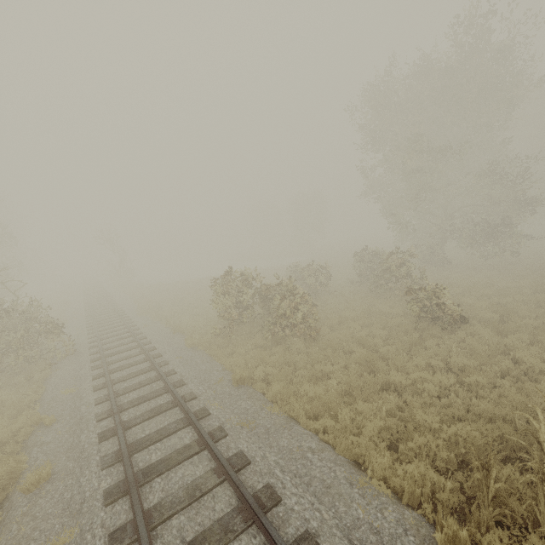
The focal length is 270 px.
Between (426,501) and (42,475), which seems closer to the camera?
(426,501)

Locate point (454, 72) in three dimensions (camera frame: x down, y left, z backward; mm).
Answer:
(-12927, -11770, -17641)

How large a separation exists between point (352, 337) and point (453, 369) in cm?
403

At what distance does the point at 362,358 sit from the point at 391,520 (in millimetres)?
5178

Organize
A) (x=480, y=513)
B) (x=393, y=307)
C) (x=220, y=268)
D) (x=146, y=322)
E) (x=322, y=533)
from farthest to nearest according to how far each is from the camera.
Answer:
(x=220, y=268)
(x=146, y=322)
(x=393, y=307)
(x=480, y=513)
(x=322, y=533)

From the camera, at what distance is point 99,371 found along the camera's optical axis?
35.2ft

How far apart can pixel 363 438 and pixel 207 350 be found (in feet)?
25.4

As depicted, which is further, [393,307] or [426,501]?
[393,307]

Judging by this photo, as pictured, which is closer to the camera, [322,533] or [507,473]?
[322,533]

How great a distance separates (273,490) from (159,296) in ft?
74.2

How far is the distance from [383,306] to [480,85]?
15907 mm

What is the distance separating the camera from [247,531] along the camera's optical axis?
167 inches

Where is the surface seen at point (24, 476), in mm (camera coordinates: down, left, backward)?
(4382, 5334, -5855)

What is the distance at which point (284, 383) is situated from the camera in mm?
8758

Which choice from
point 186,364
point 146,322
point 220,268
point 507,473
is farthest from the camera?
point 220,268

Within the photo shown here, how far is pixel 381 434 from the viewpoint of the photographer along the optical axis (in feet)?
20.5

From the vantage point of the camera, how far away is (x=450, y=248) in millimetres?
30422

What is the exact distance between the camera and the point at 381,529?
13.7 ft

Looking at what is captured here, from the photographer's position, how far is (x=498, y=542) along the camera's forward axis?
3.84 meters

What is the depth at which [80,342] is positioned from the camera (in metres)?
14.8
